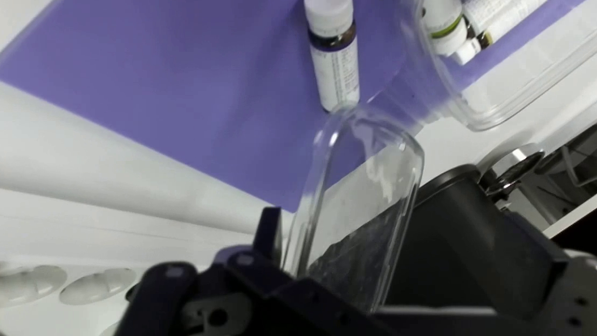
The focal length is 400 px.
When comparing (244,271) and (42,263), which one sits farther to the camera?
(42,263)

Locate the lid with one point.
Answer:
(361, 207)

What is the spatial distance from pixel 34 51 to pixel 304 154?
0.183 metres

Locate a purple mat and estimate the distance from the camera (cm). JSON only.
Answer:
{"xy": [196, 91], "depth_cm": 20.7}

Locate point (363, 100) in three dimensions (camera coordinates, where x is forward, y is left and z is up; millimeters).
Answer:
(280, -46, 48)

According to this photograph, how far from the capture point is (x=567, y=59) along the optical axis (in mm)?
247

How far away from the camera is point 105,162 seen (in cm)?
22.2

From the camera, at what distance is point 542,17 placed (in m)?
0.304

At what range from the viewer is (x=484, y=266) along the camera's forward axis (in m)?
0.451

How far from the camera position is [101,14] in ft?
0.515

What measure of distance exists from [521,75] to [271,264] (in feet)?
1.204

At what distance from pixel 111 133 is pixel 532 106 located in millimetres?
447

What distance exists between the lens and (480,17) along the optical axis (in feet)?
0.739

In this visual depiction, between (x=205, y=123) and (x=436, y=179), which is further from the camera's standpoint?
(x=436, y=179)

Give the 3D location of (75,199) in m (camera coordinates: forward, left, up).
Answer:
(0.233, 0.128, -0.018)

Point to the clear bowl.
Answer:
[475, 121]

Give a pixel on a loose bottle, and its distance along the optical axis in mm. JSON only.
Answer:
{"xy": [335, 63], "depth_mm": 205}

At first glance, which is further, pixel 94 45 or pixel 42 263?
pixel 42 263

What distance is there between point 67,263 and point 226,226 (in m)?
0.146

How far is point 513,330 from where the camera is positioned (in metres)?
0.088

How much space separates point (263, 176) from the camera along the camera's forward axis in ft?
0.988
